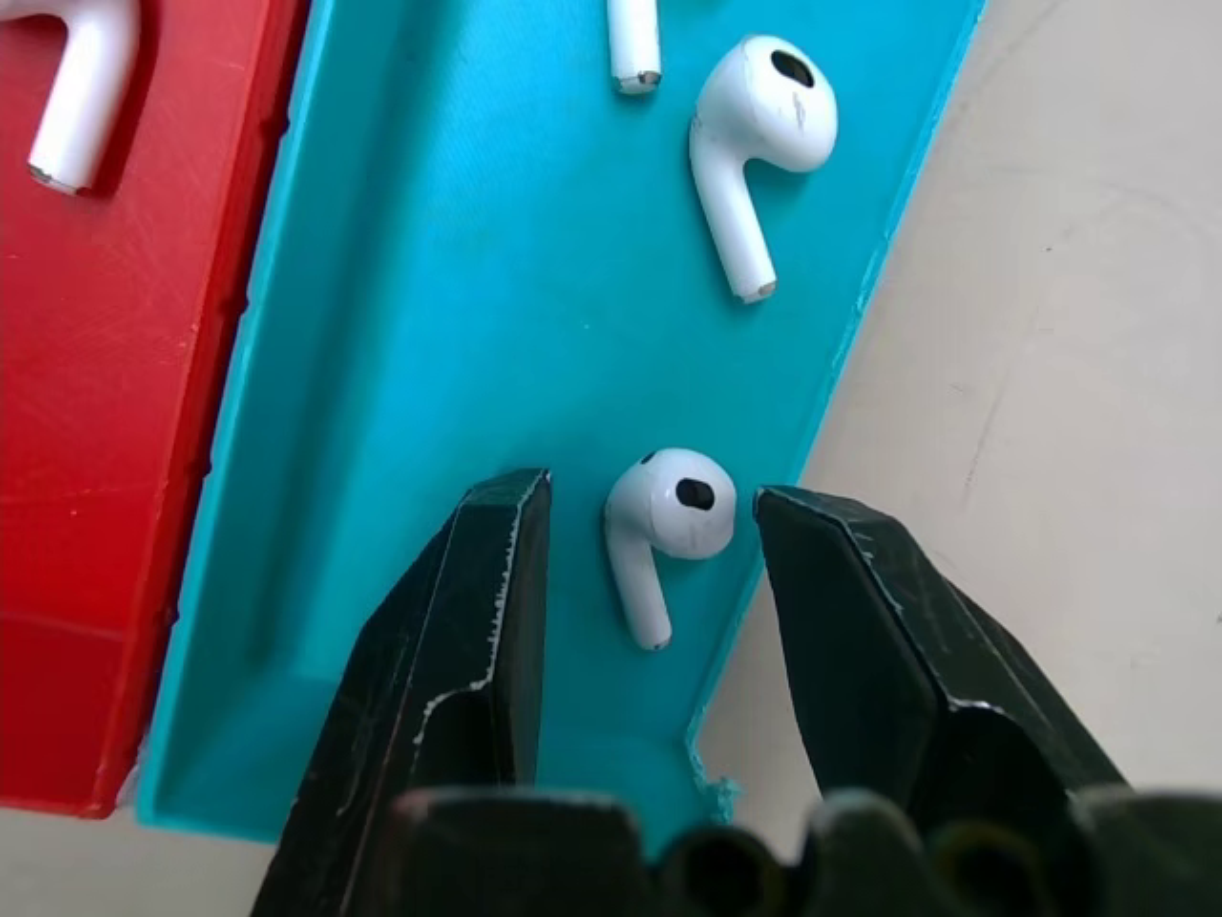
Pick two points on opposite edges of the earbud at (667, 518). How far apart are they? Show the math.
Physical size: about 2.5 cm
Edges: (620, 598), (705, 457)
Size in pixels = sqrt((705 - 620)^2 + (598 - 457)^2) = 165 px
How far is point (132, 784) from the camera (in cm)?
8.5
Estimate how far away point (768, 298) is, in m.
0.108
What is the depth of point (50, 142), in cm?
8.5
